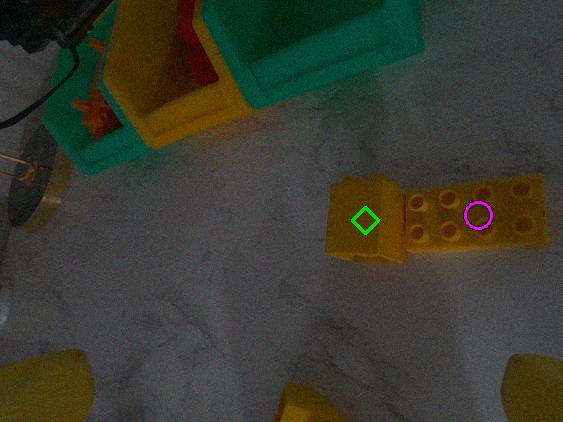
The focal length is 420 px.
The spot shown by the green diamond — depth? 20.7 centimetres
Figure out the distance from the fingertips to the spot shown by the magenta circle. 13.7 centimetres
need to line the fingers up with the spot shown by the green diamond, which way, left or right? right
